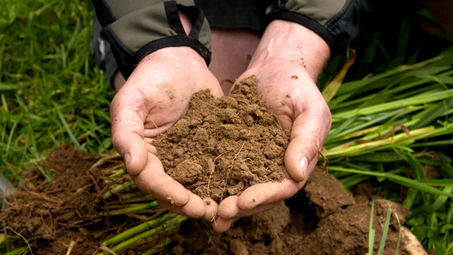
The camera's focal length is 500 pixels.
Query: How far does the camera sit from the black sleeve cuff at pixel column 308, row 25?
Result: 50.4 cm
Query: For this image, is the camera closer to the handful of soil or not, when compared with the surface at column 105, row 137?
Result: yes
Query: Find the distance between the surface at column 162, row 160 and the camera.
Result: 42.2 cm
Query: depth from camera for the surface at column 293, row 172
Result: 40.1 cm
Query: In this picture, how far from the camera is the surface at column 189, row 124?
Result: 44.2 cm
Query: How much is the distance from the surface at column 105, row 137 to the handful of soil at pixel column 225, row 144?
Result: 24.9 cm
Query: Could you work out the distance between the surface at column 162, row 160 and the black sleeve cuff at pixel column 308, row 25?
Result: 20.5 cm
